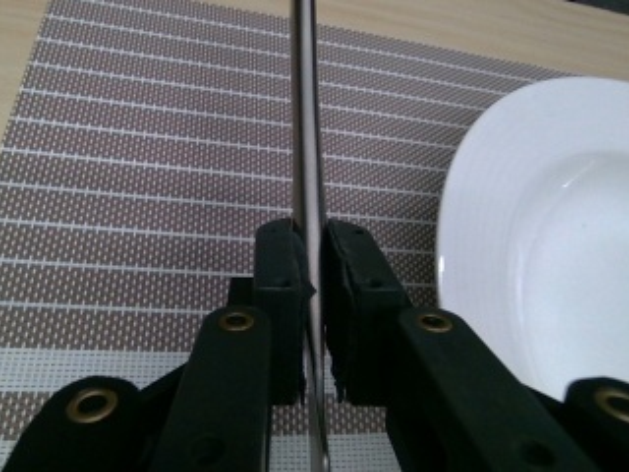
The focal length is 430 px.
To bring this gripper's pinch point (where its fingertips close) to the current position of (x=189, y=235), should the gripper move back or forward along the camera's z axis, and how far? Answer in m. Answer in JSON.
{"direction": "forward", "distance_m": 0.022}

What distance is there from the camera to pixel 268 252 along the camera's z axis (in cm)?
8.9

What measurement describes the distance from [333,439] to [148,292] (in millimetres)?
69

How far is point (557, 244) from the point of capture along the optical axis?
0.17 meters

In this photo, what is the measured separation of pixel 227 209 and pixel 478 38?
0.18 m

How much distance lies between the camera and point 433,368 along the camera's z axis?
0.06 metres

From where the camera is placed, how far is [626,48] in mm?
276

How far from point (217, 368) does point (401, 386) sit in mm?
33

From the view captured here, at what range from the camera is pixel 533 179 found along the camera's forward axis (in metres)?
0.16

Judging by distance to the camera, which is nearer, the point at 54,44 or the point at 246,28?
the point at 54,44

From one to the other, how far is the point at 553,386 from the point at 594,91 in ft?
0.38

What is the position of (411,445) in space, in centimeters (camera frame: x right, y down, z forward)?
(1.6, 3.4, 7.1)

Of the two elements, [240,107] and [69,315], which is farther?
[240,107]

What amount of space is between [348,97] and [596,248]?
0.12 metres

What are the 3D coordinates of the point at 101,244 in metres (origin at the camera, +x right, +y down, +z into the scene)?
(-0.066, 0.003, 0.126)

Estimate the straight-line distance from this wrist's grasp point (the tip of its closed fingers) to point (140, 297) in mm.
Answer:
53

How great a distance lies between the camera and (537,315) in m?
0.15

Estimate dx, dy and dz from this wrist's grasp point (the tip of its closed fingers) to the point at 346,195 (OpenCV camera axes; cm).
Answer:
(1.3, -2.3, 4.8)

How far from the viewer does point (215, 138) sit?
0.15 m

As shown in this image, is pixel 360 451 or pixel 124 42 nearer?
pixel 360 451

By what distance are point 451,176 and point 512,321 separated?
0.05 metres

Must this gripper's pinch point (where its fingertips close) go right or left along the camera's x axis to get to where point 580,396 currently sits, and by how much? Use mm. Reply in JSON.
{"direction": "right", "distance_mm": 37}

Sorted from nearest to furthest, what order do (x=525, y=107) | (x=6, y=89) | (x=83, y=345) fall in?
(x=83, y=345), (x=6, y=89), (x=525, y=107)

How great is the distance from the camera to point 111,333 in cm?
11.6

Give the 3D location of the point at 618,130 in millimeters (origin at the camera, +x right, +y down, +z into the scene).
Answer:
(119, -41, 179)

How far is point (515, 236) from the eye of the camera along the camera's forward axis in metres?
0.15

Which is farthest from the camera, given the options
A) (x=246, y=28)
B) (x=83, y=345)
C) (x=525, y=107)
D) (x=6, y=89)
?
(x=246, y=28)
